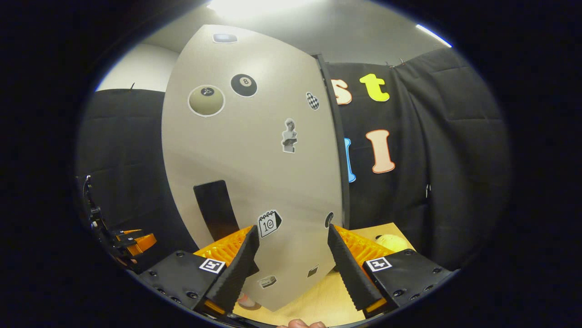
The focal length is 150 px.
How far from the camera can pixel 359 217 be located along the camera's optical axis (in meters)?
0.772

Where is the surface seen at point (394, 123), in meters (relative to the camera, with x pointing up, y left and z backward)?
(0.320, -0.660, -0.725)

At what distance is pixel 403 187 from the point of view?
0.710 m

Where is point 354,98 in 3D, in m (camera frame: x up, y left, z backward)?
(0.500, -0.398, -0.765)

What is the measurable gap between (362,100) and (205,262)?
1025 mm

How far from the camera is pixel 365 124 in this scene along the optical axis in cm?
75.9

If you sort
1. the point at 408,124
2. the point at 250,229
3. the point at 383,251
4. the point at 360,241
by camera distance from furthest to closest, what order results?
1. the point at 408,124
2. the point at 250,229
3. the point at 360,241
4. the point at 383,251

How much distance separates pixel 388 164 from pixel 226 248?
916 mm

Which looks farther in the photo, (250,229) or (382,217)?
(382,217)

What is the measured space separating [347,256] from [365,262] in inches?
0.73

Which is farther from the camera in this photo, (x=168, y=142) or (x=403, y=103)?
(x=403, y=103)

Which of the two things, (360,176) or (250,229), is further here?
(360,176)

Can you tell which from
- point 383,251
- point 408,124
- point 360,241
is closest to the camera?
point 383,251

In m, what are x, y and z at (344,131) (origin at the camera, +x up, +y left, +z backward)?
(0.236, -0.305, -0.773)

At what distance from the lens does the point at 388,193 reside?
74.0 cm

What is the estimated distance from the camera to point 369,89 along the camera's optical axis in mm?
751

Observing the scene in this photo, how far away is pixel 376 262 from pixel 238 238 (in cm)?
11.8

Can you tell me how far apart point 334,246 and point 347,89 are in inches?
38.27

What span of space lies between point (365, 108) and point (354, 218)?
77.7cm

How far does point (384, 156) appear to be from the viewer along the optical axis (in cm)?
74.4

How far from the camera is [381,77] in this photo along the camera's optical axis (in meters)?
0.729

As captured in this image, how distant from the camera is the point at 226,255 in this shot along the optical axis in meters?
0.083

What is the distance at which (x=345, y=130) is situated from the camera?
77.3 cm
